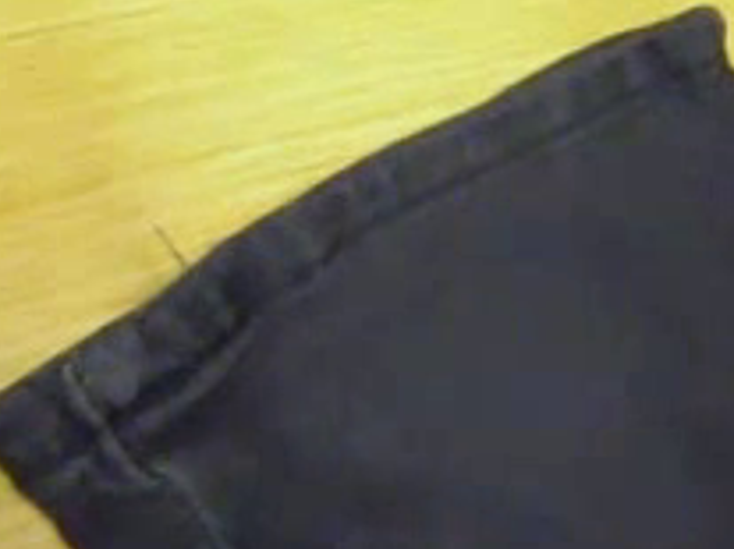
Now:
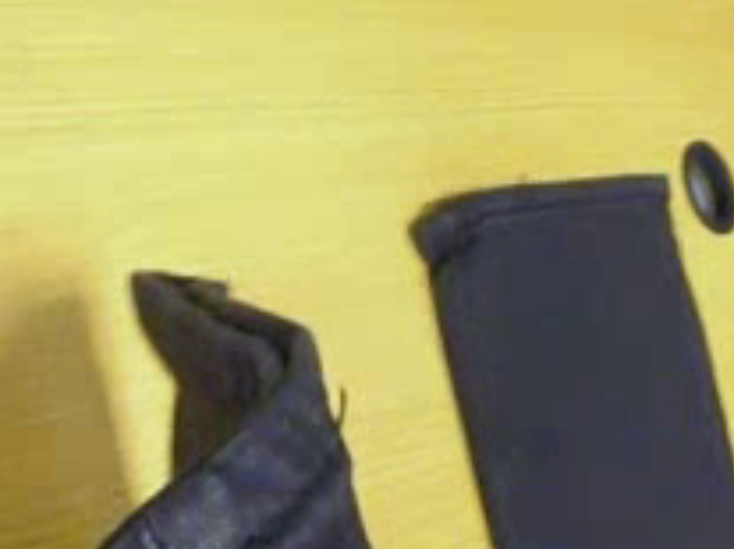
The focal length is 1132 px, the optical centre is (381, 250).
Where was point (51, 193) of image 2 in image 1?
out of view
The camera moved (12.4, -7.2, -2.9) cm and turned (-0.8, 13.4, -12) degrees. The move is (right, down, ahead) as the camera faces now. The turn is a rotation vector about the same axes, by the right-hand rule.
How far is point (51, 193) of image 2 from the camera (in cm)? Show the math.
Same point in image 1: out of view, so can't triangulate
Depth by eye ~ 32.9 cm
